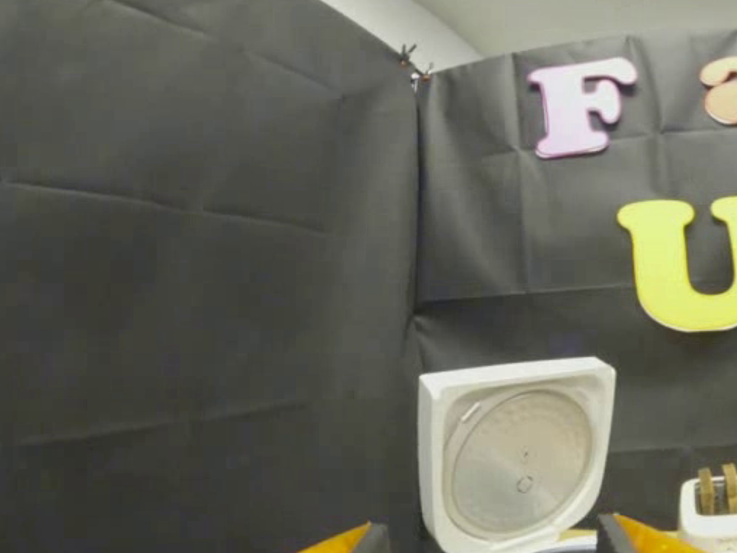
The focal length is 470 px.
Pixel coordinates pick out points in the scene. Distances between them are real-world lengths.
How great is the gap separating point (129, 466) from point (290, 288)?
522 mm

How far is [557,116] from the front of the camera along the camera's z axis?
1133 mm

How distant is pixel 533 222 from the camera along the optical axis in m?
1.100

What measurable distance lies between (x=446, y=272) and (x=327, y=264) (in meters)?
0.341

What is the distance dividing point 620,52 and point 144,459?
1.570m

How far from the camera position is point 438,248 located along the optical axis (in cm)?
126.2

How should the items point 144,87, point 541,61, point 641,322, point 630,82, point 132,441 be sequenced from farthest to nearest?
1. point 541,61
2. point 630,82
3. point 641,322
4. point 144,87
5. point 132,441

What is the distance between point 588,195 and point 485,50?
2818 millimetres

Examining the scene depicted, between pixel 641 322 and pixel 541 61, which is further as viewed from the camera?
pixel 541 61

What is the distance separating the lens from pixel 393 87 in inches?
56.65

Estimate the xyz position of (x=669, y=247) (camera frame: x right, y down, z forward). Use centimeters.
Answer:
(65.0, -8.9, 86.0)

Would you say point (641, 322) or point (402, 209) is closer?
point (641, 322)

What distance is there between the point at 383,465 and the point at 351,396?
21.2 centimetres

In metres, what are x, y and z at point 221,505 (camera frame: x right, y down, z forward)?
(-0.299, 0.456, 0.731)

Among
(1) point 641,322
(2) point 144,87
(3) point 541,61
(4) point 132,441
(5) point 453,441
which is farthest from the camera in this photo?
(3) point 541,61

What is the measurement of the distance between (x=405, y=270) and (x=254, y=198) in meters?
0.504

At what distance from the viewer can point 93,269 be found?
661mm

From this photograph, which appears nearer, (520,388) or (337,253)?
(520,388)

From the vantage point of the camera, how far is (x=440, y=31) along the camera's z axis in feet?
9.865

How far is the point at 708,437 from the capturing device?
709 mm

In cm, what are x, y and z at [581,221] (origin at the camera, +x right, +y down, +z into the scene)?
(50.0, -16.0, 101.8)

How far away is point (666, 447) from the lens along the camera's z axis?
761mm

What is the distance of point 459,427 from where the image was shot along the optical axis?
44.8 centimetres
